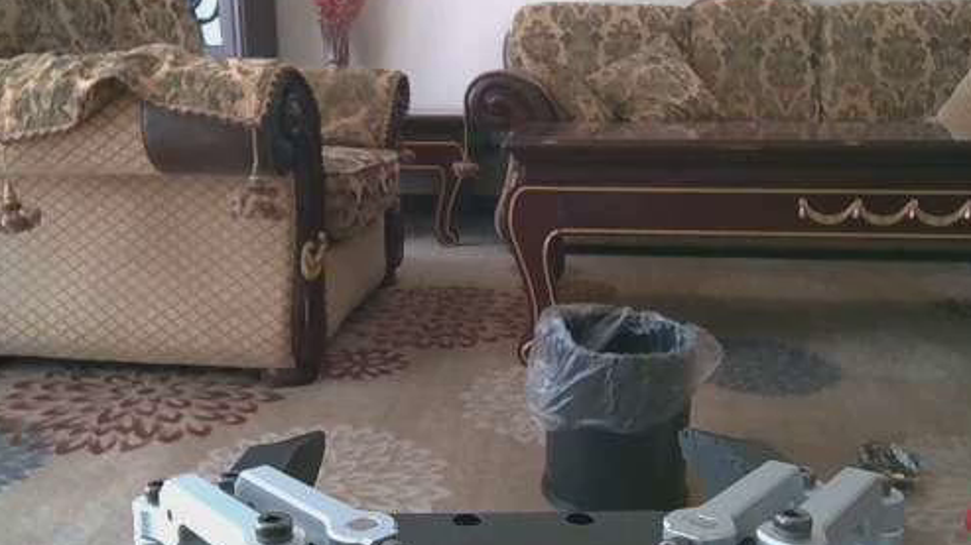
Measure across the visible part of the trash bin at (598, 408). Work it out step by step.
Physical size ≈ 23.3 cm
Opposite edges: (526, 395), (685, 424)
Apparent size = √((685 - 526)² + (424 - 395)²) = 162 px
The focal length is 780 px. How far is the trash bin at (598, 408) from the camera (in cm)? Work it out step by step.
Distance from the camera = focal length · physical size / apparent size = 780 · 23.3 / 162 = 112.2 cm
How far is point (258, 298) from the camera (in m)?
1.579
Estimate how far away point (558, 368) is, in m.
1.115
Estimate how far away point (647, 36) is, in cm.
323.4
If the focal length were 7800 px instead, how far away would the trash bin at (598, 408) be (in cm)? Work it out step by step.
Distance from the camera = focal length · physical size / apparent size = 7800 · 23.3 / 162 = 1121.9 cm
